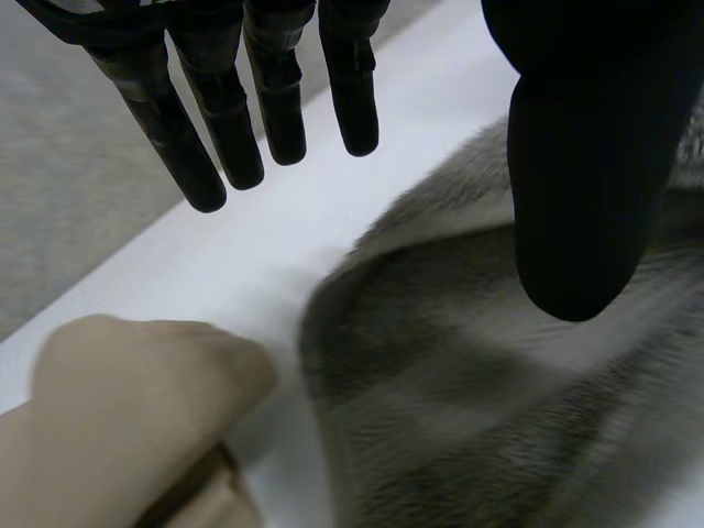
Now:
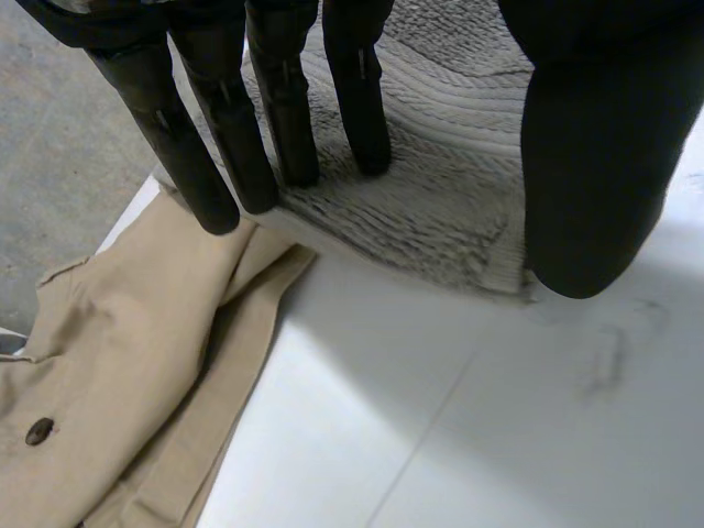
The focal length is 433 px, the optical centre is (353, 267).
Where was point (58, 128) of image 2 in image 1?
out of view
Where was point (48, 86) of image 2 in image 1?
out of view
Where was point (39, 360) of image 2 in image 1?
out of view
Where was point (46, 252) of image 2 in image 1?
out of view
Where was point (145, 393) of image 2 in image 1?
out of view
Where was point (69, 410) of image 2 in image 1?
out of view
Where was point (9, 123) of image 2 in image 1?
out of view
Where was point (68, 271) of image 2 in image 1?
out of view
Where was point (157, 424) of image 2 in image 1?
out of view
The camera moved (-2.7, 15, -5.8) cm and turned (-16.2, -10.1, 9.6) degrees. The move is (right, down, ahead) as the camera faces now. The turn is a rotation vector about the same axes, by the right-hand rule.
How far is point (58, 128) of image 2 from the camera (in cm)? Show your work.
In image 1: out of view, so can't triangulate
Estimated depth: about 49.1 cm
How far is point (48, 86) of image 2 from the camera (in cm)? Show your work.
In image 1: out of view, so can't triangulate
Estimated depth: about 47.5 cm
